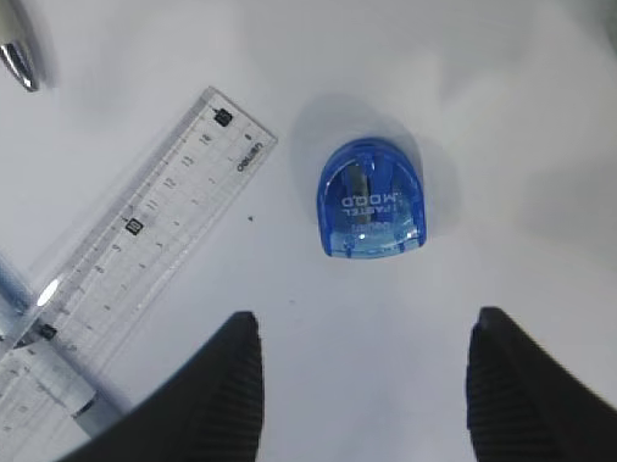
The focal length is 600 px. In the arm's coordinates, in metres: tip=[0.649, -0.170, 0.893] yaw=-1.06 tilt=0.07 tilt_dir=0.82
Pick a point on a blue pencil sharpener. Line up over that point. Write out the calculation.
Blue pencil sharpener: at (371, 196)
Going straight down, the gripper lands at: (361, 191)
Gap right in the image ≈ 0.003 m
Gap up in the image ≈ -0.002 m
Image right, in the arm's axes = (cos(yaw), sin(yaw)) = (cos(-1.06), sin(-1.06)) = (0.489, -0.872)
Image up, in the arm's axes = (-sin(yaw), cos(yaw)) = (0.872, 0.489)
Move = gap right × image right + gap up × image up = 0.003 × (0.489, -0.872) + (-0.002) × (0.872, 0.489) = (0.000, -0.004) m
New position = tip + move = (0.649, -0.170) + (0.000, -0.004) = (0.649, -0.174) m
Length of the move = √(0.000² + (-0.004)²) = 0.004 m
Lined up before moving (within 0.02 m)? 0.004 < 0.02, so yes
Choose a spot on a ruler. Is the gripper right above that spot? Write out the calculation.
Ruler: at (89, 310)
Going straight down, the gripper lands at: (361, 191)
Gap right in the image ≈ -0.101 m
Gap up in the image ≈ -0.051 m
Image right, in the arm's axes = (cos(yaw), sin(yaw)) = (cos(-1.06), sin(-1.06)) = (0.489, -0.872)
Image up, in the arm's axes = (-sin(yaw), cos(yaw)) = (0.872, 0.489)
Move = gap right × image right + gap up × image up = -0.101 × (0.489, -0.872) + (-0.051) × (0.872, 0.489) = (-0.094, 0.063) m
New position = tip + move = (0.649, -0.170) + (-0.094, 0.063) = (0.555, -0.107) m
Length of the move = √((-0.094)² + 0.063²) = 0.113 m
Lined up (within 0.02 m)? 0.113 ≥ 0.02, so no
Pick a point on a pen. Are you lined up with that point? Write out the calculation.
Pen: at (0, 22)
Going straight down, the gripper lands at: (361, 191)
Gap right in the image ≈ -0.115 m
Gap up in the image ≈ 0.051 m
Image right, in the arm's axes = (cos(yaw), sin(yaw)) = (cos(-1.06), sin(-1.06)) = (0.489, -0.872)
Image up, in the arm's axes = (-sin(yaw), cos(yaw)) = (0.872, 0.489)
Move = gap right × image right + gap up × image up = -0.115 × (0.489, -0.872) + 0.051 × (0.872, 0.489) = (-0.012, 0.125) m
New position = tip + move = (0.649, -0.170) + (-0.012, 0.125) = (0.637, -0.045) m
Length of the move = √((-0.012)² + 0.125²) = 0.126 m
Lined up (within 0.02 m)? 0.126 ≥ 0.02, so no
